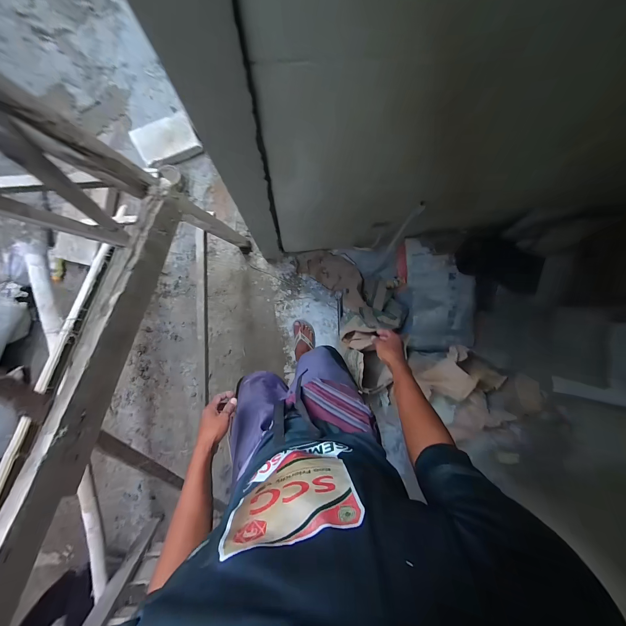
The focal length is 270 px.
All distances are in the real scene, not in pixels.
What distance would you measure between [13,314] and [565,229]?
8.510 feet

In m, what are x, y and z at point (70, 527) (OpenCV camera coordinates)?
(-1.329, 1.175, 1.452)

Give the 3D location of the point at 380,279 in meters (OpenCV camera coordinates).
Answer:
(0.353, -0.174, 1.385)

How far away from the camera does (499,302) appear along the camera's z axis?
141.5cm

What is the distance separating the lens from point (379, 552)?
20.4cm

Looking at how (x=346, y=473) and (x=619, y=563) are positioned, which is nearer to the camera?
(x=346, y=473)

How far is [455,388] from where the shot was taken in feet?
3.332

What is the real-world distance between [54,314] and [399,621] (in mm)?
1260

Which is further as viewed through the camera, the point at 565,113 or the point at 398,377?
the point at 565,113

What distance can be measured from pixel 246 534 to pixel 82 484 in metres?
1.221

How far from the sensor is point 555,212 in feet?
3.804

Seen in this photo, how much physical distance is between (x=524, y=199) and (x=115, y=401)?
2342mm

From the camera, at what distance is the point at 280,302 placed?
1454mm

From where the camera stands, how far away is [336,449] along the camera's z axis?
42.7cm

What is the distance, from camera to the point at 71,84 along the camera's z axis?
1401mm

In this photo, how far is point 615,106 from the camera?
973mm

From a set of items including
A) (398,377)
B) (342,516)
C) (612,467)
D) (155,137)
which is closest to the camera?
(342,516)

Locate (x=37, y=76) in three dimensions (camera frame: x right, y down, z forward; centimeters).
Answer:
(-141.3, -121.5, 136.4)

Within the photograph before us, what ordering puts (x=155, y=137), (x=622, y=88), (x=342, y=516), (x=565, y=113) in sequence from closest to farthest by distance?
(x=342, y=516)
(x=622, y=88)
(x=565, y=113)
(x=155, y=137)

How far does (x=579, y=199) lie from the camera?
1.073m

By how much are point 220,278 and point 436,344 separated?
1.213m

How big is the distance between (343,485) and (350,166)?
124.7 cm

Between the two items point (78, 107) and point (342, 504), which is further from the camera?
point (78, 107)
